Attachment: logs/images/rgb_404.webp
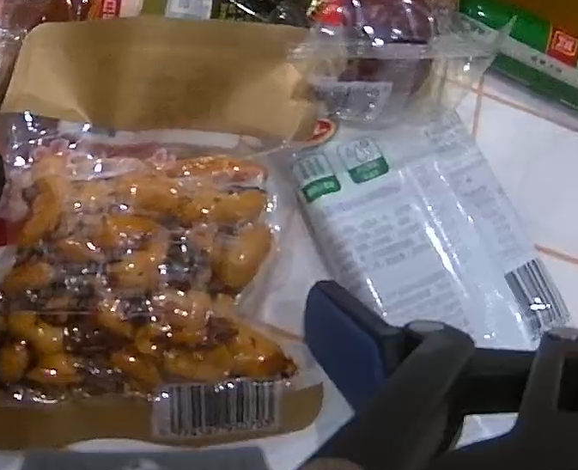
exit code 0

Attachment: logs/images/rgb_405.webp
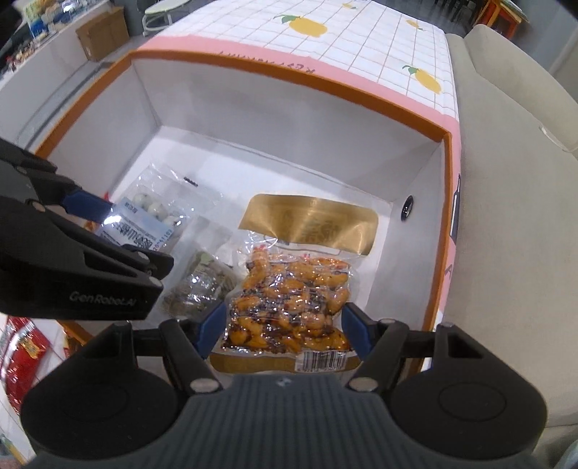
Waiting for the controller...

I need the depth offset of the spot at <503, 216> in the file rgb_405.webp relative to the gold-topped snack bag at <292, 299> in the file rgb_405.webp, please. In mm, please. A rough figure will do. 145
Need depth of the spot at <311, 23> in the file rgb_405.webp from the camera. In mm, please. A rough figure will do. 390
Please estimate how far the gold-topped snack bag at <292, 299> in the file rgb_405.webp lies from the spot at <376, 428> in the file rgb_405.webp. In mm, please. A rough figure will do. 88
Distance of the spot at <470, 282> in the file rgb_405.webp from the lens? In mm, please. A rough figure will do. 247
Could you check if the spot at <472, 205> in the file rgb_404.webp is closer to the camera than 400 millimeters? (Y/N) Y
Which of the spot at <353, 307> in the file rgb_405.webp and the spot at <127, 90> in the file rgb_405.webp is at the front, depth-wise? spot at <353, 307> in the file rgb_405.webp
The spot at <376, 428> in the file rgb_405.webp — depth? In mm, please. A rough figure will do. 41
